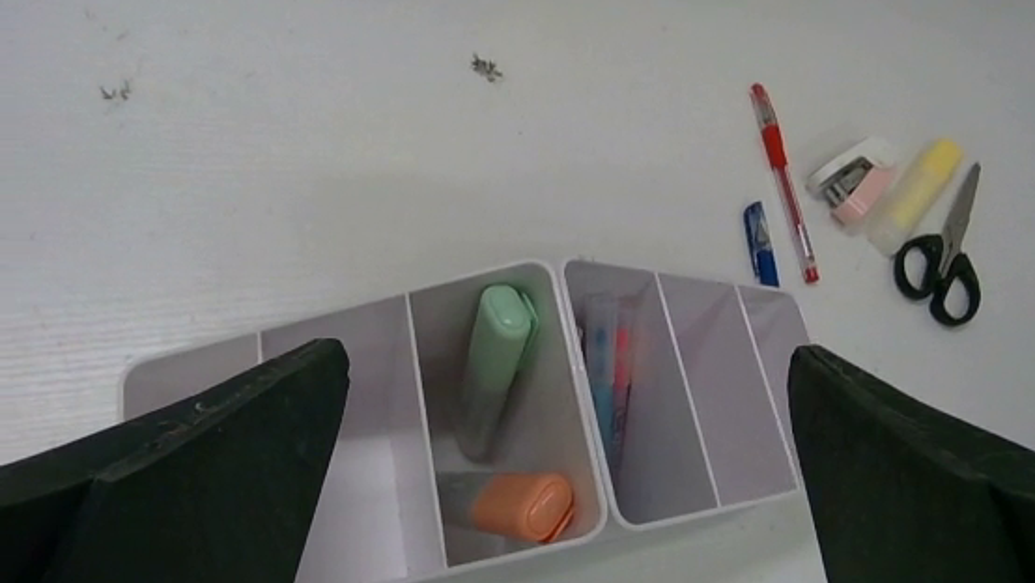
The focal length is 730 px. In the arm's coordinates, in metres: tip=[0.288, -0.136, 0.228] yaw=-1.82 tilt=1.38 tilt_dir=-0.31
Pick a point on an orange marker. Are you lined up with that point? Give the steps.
Orange marker: at (520, 503)
Spot straight below the gripper: (426, 521)
Offset right in the image ≈ 0.017 m
Offset up in the image ≈ -0.011 m (measured in the arm's xy plane; from this camera angle, the point appears above the landing spot)
Image right, in the arm's axes = (cos(yaw), sin(yaw)) = (cos(-1.82), sin(-1.82)) = (-0.247, -0.969)
Image up, in the arm's axes = (-sin(yaw), cos(yaw)) = (0.969, -0.247)
Move = offset right * image right + offset up * image up = 0.017 * (-0.247, -0.969) + (-0.011) * (0.969, -0.247) = (-0.015, -0.014) m
New position = tip + move = (0.288, -0.136) + (-0.015, -0.014) = (0.273, -0.150) m
Distance to move = sqrt((-0.015)^2 + (-0.014)^2) = 0.021 m
Lined up (within 0.02 m)? 0.021 >= 0.02, so no
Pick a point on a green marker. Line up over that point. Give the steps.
Green marker: at (496, 361)
Spot straight below the gripper: (426, 521)
Offset right in the image ≈ 0.008 m
Offset up in the image ≈ 0.041 m
Image right, in the arm's axes = (cos(yaw), sin(yaw)) = (cos(-1.82), sin(-1.82)) = (-0.247, -0.969)
Image up, in the arm's axes = (-sin(yaw), cos(yaw)) = (0.969, -0.247)
Move = offset right * image right + offset up * image up = 0.008 * (-0.247, -0.969) + 0.041 * (0.969, -0.247) = (0.038, -0.018) m
New position = tip + move = (0.288, -0.136) + (0.038, -0.018) = (0.326, -0.154) m
Distance to move = sqrt(0.038^2 + (-0.018)^2) = 0.042 m
Lined up before the move (within 0.02 m)? 0.042 >= 0.02, so no
